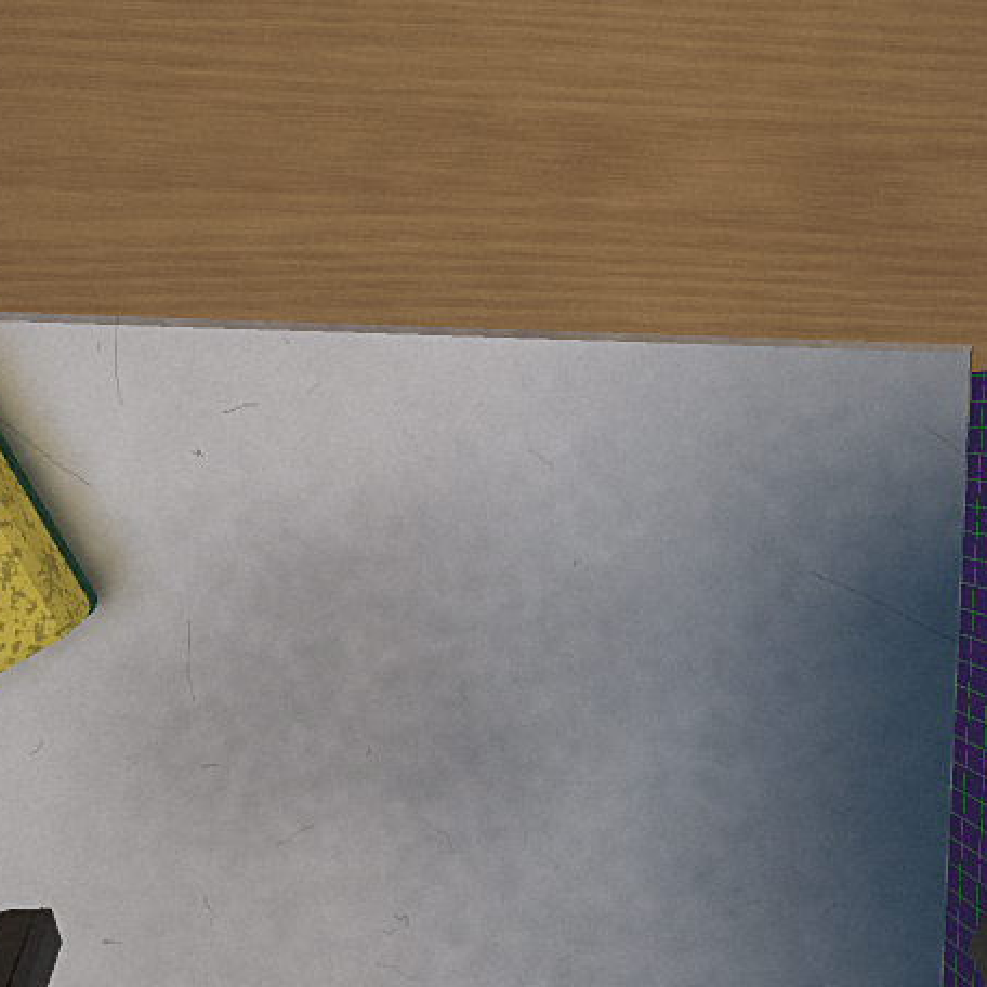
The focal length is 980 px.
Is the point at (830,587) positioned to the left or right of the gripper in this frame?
The point at (830,587)? right.

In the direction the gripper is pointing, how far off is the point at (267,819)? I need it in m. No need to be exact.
Approx. 0.07 meters.

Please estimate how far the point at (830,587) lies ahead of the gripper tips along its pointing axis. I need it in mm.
Still 104 millimeters.

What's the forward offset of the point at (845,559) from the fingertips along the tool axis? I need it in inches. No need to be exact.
The point at (845,559) is 4 inches ahead.

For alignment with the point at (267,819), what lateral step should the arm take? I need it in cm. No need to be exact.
Maybe 4 centimeters left.

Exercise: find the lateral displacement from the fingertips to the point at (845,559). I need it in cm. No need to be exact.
8 centimeters right, more or less.

